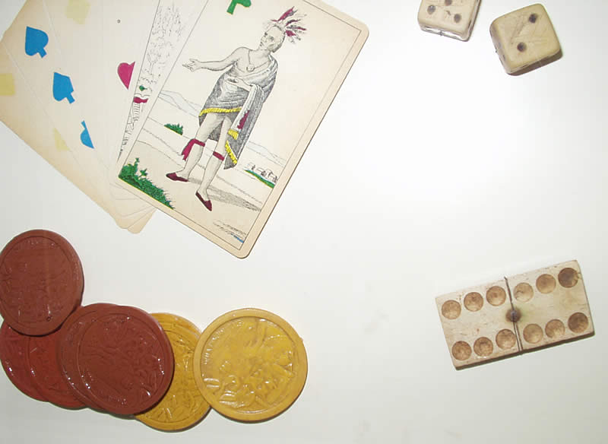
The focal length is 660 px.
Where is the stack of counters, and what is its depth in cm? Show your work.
Location: (116, 359)
Edge pixels: (66, 322), (165, 392)
Apparent size = sqrt((165 - 66)^2 + (392 - 322)^2) = 121 px
Actual size ≈ 4.1 cm
Depth = focal length * actual size / apparent size = 660 * 4.1 / 121 = 22.4 cm
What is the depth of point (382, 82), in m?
0.219
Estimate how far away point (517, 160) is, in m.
0.217
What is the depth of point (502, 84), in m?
0.216
